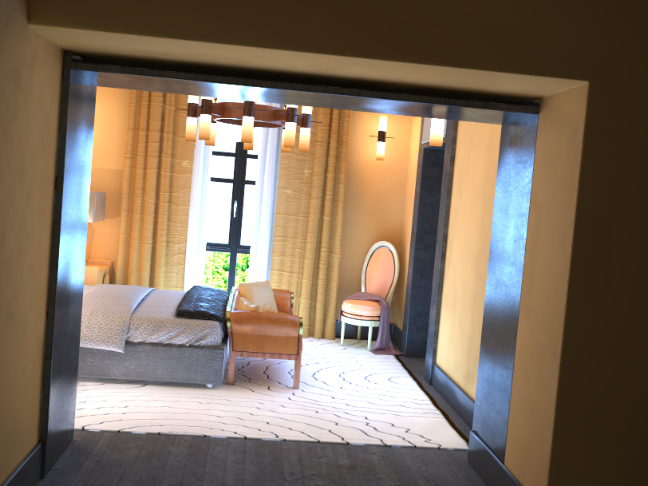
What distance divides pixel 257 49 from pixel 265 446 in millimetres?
2497

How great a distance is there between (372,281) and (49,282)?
467cm

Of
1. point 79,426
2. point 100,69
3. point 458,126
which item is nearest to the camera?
point 100,69

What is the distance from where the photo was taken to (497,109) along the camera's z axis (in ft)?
12.3

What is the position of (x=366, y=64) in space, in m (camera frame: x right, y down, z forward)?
(0.20, -0.82, 3.25)

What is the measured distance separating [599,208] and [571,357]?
705mm

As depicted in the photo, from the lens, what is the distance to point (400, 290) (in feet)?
26.2

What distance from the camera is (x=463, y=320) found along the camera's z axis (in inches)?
219

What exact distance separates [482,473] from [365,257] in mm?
4089

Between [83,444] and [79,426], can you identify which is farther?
[79,426]

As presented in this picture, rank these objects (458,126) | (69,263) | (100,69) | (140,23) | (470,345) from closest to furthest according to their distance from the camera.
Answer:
(140,23), (100,69), (69,263), (470,345), (458,126)

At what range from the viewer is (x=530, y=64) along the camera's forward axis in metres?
3.19

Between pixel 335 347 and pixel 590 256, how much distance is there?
14.6 feet

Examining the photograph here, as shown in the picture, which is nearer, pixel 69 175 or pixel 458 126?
pixel 69 175

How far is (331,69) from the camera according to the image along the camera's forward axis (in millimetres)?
3442

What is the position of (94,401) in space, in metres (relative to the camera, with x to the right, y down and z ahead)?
(-1.62, 1.11, 4.99)

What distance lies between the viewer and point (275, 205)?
7.86 m

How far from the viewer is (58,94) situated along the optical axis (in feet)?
11.5

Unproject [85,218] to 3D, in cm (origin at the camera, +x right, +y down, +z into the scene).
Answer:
(-139, -14, 411)

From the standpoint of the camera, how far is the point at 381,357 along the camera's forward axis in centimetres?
720

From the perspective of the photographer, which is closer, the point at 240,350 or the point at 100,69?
the point at 100,69

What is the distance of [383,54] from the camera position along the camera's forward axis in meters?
3.13

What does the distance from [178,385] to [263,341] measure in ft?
2.46
